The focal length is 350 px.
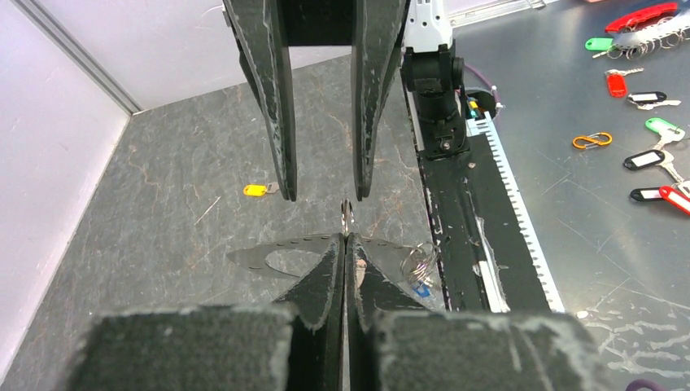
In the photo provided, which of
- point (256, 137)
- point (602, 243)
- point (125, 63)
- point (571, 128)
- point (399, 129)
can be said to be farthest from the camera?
point (125, 63)

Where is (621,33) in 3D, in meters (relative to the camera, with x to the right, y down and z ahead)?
(0.473, -0.285, 0.609)

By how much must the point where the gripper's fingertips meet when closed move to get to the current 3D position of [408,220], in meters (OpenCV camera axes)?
(0.089, 0.016, 0.375)

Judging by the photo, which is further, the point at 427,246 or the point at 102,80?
the point at 102,80

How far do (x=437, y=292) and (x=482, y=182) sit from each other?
0.595 feet

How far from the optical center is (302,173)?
63.7 cm

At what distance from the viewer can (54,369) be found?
0.543 m

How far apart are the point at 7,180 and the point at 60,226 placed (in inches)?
4.82

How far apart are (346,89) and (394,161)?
0.238 m

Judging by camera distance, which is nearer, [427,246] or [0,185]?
[427,246]

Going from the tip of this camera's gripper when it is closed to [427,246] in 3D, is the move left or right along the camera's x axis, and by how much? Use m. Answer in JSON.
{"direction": "right", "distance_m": 0.110}

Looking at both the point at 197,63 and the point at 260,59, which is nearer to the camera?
the point at 260,59

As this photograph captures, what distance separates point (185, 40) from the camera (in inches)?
32.11

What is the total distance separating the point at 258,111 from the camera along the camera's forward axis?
2.556 feet

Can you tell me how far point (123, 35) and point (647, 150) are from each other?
103.2cm

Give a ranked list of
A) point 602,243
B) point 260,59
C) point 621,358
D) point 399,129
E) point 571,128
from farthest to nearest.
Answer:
1. point 399,129
2. point 571,128
3. point 602,243
4. point 621,358
5. point 260,59

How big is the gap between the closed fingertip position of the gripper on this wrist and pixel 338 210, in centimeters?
42.1

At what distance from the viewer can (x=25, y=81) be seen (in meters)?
0.709

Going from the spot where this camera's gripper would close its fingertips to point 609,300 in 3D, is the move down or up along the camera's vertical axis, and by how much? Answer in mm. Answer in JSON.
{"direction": "down", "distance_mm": 99}

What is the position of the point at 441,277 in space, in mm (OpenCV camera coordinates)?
(120, 107, 466)

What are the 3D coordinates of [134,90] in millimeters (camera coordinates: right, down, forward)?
(-568, -281, 918)

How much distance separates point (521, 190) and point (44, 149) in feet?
2.977

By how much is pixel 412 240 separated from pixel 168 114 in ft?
2.340

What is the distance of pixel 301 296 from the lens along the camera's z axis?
0.084 meters

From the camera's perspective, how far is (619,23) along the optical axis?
615mm

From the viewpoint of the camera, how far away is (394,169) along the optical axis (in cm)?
58.6

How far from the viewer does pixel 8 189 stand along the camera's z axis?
0.644 meters
